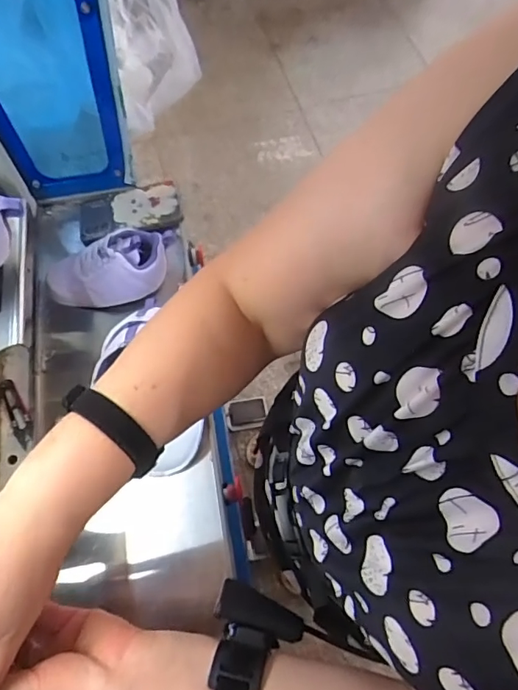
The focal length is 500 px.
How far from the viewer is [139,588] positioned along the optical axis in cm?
82.1

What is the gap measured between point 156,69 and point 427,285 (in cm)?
81.2

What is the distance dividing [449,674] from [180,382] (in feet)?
0.774

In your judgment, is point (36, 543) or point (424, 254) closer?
point (424, 254)

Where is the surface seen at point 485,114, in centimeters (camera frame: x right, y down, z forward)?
(10.4, -10.6, 23.0)

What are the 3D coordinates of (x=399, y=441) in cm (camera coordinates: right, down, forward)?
(7.6, 5.3, 27.3)

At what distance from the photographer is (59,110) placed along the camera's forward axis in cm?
84.5

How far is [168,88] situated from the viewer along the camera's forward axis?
2.751 ft

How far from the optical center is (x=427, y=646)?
0.828 ft

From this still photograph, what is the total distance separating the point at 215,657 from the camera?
0.353 metres

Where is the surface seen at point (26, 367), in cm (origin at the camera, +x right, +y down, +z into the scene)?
(-32.5, 3.1, 70.0)

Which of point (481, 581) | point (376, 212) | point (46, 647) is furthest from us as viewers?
point (46, 647)

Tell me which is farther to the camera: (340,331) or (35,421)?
(35,421)

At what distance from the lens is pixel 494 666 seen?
22.5cm

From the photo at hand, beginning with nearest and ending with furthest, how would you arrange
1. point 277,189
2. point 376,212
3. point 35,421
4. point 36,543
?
point 376,212 < point 36,543 < point 35,421 < point 277,189

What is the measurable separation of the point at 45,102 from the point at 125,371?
66.9cm

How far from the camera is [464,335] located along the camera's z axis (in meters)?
0.231

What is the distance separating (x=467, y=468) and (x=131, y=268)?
574 millimetres

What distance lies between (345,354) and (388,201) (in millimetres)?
89

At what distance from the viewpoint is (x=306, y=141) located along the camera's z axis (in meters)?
1.946

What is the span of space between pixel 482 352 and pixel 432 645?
14.9cm

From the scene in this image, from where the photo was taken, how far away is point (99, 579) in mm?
803

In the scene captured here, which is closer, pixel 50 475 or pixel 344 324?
pixel 344 324
